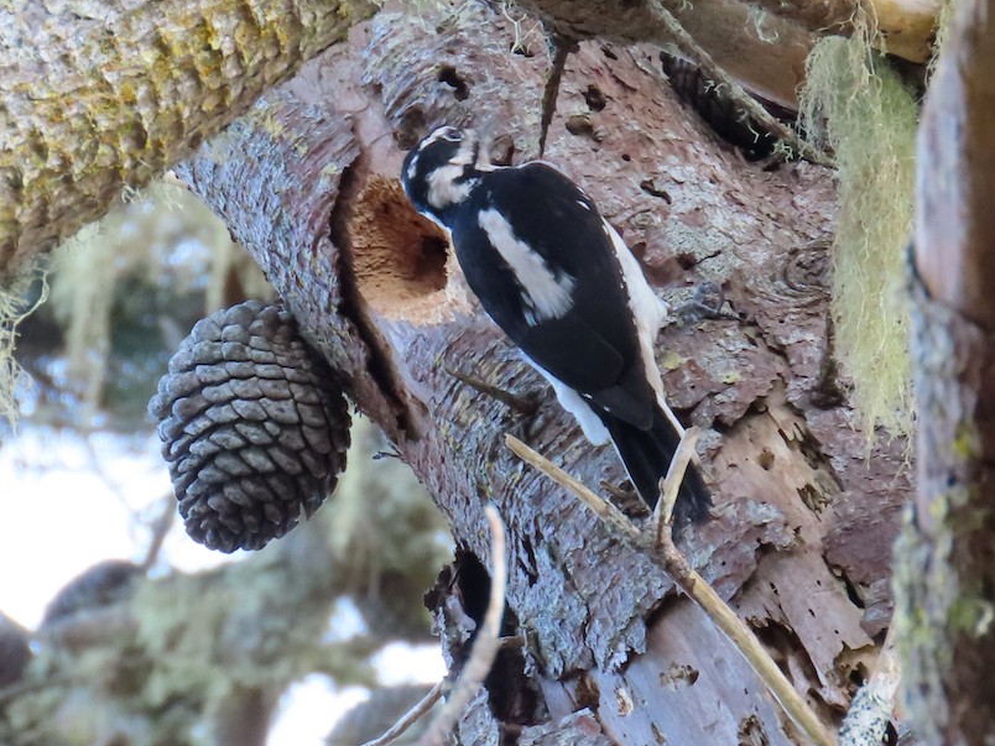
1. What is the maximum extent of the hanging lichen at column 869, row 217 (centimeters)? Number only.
14.1
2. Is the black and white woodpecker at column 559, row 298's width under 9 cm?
yes
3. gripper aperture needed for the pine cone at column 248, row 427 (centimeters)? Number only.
8.0
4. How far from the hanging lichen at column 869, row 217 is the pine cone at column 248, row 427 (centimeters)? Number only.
28.1
